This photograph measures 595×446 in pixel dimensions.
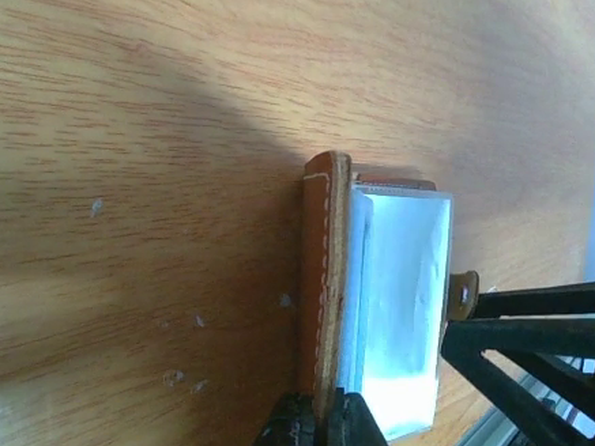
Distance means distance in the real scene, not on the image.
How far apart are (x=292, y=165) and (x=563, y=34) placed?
339mm

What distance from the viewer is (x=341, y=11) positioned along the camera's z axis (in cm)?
16.5

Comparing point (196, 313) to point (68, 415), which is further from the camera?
point (196, 313)

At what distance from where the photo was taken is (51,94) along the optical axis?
0.097 meters

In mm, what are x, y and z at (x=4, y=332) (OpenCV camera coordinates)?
(-51, 19, 95)

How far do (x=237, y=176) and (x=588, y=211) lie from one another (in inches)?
22.14

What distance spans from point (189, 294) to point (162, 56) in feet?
0.178

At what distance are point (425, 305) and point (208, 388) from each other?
0.083 m

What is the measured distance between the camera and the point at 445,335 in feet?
0.652

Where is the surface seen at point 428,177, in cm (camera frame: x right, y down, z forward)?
(5.7, -2.0, 23.0)

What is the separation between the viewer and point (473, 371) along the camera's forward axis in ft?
0.636

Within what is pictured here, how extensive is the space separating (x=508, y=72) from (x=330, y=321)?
26.2cm

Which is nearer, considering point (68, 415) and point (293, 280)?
point (68, 415)

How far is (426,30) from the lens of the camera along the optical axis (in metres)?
0.213

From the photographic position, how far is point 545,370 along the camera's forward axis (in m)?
0.225

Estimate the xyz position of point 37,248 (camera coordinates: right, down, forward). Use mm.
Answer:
(-47, 5, 98)

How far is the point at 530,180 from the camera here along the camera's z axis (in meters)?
0.363

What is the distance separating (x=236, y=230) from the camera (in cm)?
13.9

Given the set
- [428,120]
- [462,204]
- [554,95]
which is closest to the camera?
[428,120]

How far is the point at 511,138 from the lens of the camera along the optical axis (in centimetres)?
31.8

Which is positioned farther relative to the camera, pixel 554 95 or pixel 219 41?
pixel 554 95

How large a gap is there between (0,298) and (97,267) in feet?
0.062

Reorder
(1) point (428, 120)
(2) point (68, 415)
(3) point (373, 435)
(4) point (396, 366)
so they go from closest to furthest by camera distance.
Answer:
(3) point (373, 435), (2) point (68, 415), (4) point (396, 366), (1) point (428, 120)
